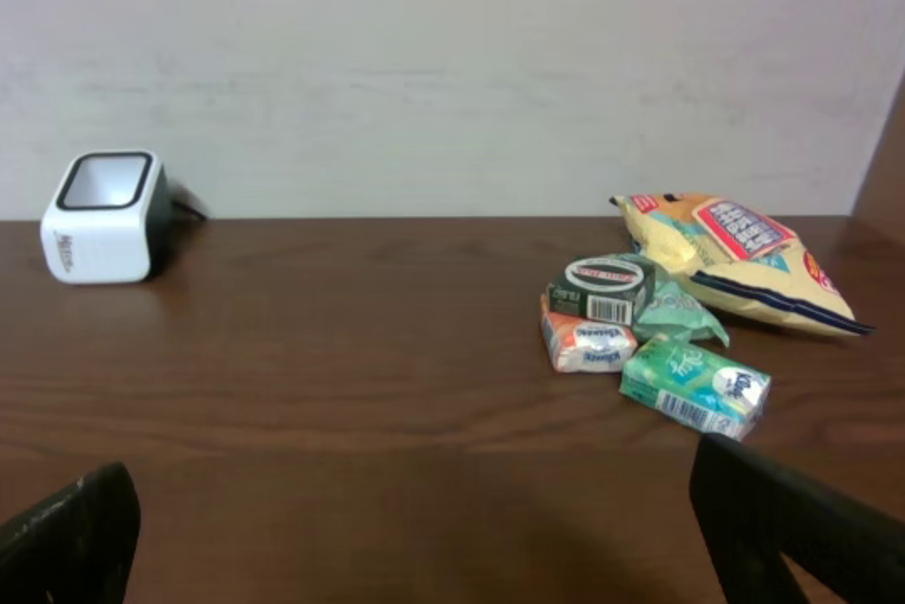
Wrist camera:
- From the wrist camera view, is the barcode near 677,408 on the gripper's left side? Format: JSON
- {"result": false}
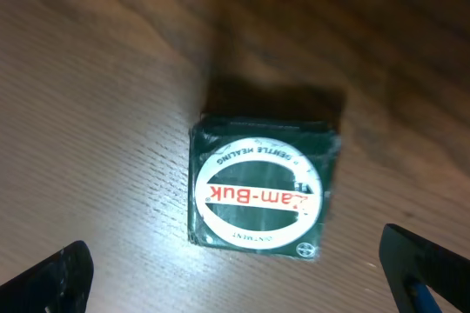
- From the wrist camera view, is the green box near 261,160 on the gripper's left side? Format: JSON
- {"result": false}
